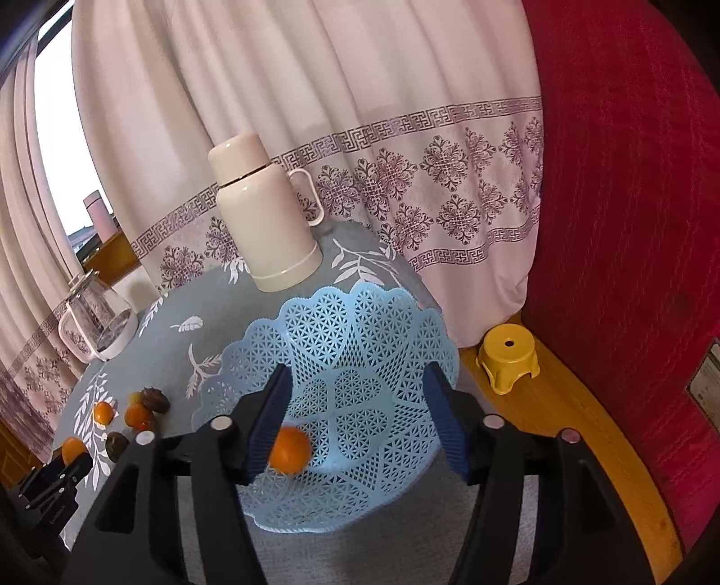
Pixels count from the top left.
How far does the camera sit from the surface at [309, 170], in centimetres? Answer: 60.4
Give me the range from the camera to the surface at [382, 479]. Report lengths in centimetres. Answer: 14.5
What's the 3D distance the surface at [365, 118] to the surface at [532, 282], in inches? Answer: 33.0
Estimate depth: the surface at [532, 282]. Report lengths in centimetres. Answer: 92.2
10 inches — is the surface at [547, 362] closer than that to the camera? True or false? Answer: false
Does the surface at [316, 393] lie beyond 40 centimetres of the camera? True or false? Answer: false
